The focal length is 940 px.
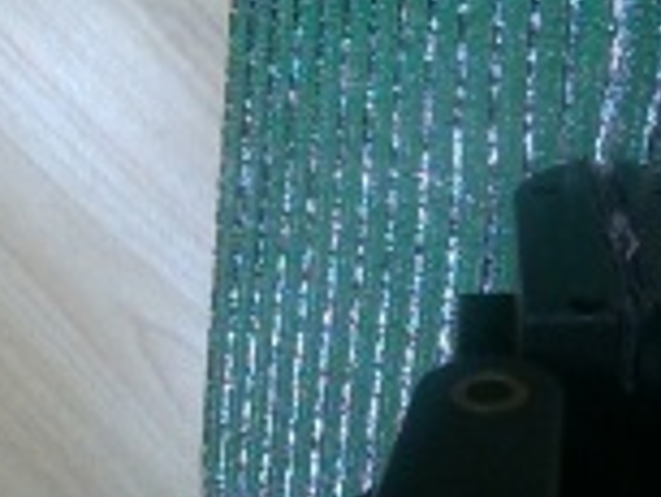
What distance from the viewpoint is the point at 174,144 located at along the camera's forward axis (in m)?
0.228

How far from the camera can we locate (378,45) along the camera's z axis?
0.448 feet

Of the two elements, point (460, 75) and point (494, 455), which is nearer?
point (494, 455)

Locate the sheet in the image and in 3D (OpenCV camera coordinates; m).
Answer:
(455, 10), at (0.017, -0.032, 0.123)

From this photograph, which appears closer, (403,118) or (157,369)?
(403,118)

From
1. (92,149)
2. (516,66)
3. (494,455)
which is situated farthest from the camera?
(92,149)

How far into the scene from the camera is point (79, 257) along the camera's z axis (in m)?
0.236

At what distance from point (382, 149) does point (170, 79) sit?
10.1cm

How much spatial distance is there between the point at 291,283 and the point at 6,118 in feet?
0.360

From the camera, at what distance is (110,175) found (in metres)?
0.232

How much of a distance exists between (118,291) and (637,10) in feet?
0.529

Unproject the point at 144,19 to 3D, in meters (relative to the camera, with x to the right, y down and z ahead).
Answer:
(-0.042, -0.053, 0.226)

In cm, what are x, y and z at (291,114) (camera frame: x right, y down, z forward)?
(-0.6, -2.2, 15.5)

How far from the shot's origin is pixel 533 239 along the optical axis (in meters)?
0.091

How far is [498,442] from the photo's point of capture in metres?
0.068

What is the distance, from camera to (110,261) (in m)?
0.235

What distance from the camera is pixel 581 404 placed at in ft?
0.258

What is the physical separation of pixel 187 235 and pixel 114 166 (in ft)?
0.077
